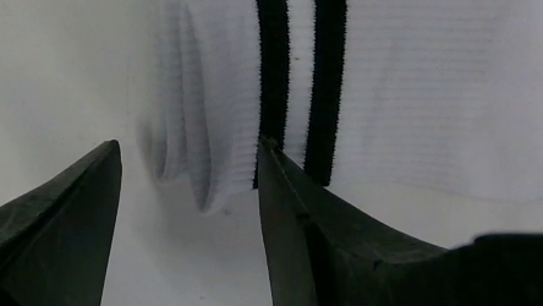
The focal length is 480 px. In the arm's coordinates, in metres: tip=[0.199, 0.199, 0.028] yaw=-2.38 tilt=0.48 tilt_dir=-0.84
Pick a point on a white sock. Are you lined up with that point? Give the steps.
White sock: pixel (445, 80)
Spot straight below the gripper: (188, 129)
Gap right in the image ≈ 0.088 m
Gap up in the image ≈ 0.016 m
Image right, in the arm's axes = (cos(yaw), sin(yaw)) = (cos(-2.38), sin(-2.38)) = (-0.724, -0.690)
Image up, in the arm's axes = (-sin(yaw), cos(yaw)) = (0.690, -0.724)
Move = gap right × image right + gap up × image up = 0.088 × (-0.724, -0.690) + 0.016 × (0.690, -0.724) = (-0.053, -0.072) m
New position = tip + move = (0.199, 0.199) + (-0.053, -0.072) = (0.146, 0.127) m
Distance to move = √((-0.053)² + (-0.072)²) = 0.089 m
Lined up (within 0.02 m)? 0.089 ≥ 0.02, so no
